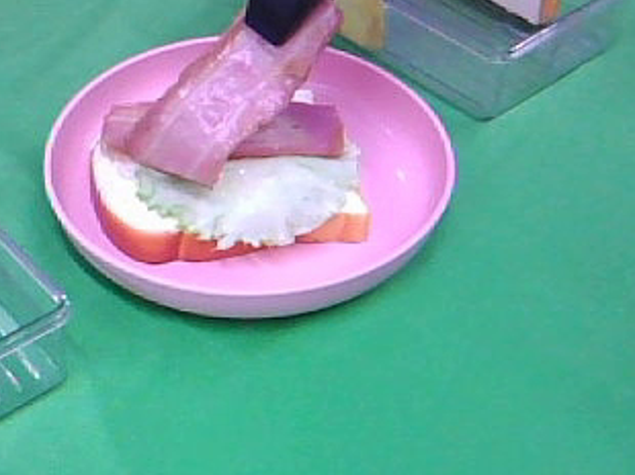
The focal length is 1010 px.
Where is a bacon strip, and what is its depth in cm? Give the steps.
Pixel: (244, 80)
Edge pixels: (206, 55), (273, 117)
Size in pixels = sqrt((273 - 206)^2 + (117 - 55)^2) = 91 px
True size ≈ 4.4 cm
Distance from the camera = focal length * true size / size in pixels = 1010 * 4.4 / 91 = 48.8 cm
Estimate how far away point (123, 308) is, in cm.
49.3
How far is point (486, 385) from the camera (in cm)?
46.2
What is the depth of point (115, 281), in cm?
50.6
